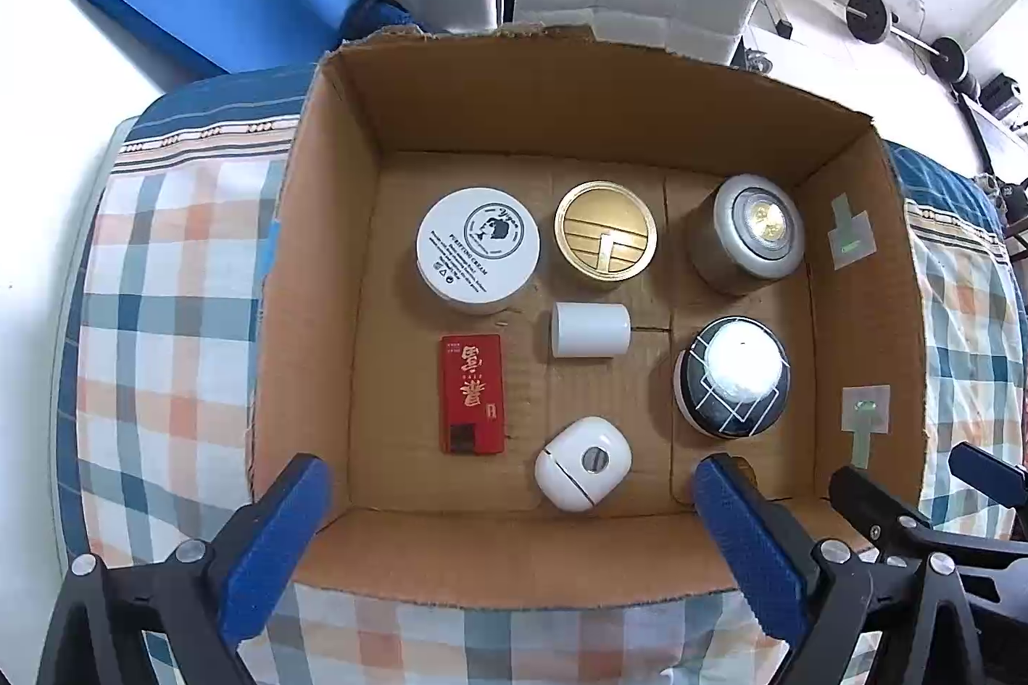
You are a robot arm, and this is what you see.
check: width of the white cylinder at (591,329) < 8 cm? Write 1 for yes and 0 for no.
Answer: 1
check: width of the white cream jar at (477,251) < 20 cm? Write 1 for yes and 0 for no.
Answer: 1
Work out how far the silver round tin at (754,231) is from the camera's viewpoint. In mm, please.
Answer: 228 mm or so.
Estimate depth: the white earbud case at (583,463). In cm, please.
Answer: It's 24.0 cm away.
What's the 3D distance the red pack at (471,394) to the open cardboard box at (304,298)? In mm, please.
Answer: Looks like 109 mm.
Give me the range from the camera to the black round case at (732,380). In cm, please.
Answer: Close to 24.0 cm.
